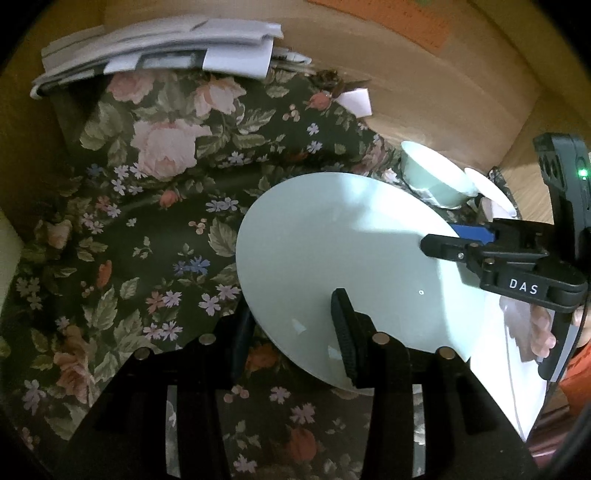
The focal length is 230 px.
Q1. Depth comparison between the spot at (x=375, y=250) and the spot at (x=278, y=341): which is farther? Use a full sentence.
A1. Comparing how far the spot at (x=375, y=250) and the spot at (x=278, y=341) are from the camera, the farther is the spot at (x=375, y=250).

Q2. how far away is the spot at (x=165, y=164) from the camera in this shot
Report lengths in meters. Use a full sentence.
A2. The depth at the spot at (x=165, y=164) is 0.145 meters.

Q3. camera to the spot at (x=440, y=194) distance pls
Report lengths in meters. Use a full sentence.
A3. The depth of the spot at (x=440, y=194) is 0.250 meters.

